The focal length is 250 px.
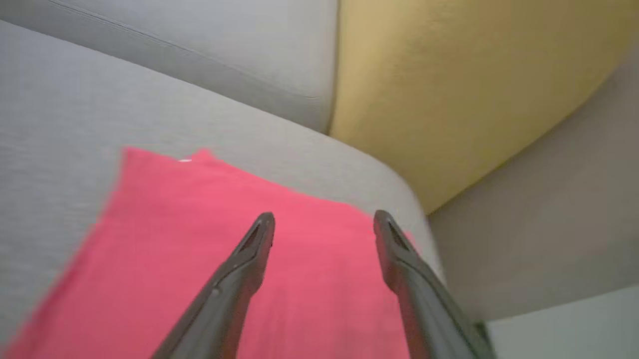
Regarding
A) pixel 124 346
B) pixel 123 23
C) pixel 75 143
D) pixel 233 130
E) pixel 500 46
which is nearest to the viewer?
pixel 124 346

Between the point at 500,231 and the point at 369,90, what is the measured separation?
0.35m

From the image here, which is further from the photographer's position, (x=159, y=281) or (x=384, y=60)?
(x=384, y=60)

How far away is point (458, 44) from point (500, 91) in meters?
0.09

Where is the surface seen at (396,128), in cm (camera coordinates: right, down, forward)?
(12.2, -11.3, 39.5)

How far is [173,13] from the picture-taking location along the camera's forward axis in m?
0.38

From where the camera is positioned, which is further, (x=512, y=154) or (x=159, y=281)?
(x=512, y=154)

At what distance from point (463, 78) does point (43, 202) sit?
1.418 ft

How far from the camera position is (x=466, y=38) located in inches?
11.48

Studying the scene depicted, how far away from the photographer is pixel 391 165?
0.44 meters

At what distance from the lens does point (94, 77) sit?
22.5 cm

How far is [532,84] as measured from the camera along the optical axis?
314mm

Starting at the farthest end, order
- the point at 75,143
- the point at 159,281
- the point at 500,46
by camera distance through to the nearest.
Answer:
1. the point at 500,46
2. the point at 75,143
3. the point at 159,281

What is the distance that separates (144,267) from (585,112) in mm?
580

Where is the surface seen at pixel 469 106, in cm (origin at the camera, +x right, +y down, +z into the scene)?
(21.2, -13.1, 34.5)

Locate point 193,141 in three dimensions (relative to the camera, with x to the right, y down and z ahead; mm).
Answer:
(-115, -52, 222)

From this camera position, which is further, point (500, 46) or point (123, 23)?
point (123, 23)

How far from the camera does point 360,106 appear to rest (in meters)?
0.42

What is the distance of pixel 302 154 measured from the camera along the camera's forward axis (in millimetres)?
280

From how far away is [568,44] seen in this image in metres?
0.28

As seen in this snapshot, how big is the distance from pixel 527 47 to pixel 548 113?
0.393ft

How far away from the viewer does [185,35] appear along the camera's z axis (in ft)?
1.21

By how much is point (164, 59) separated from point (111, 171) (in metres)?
0.28
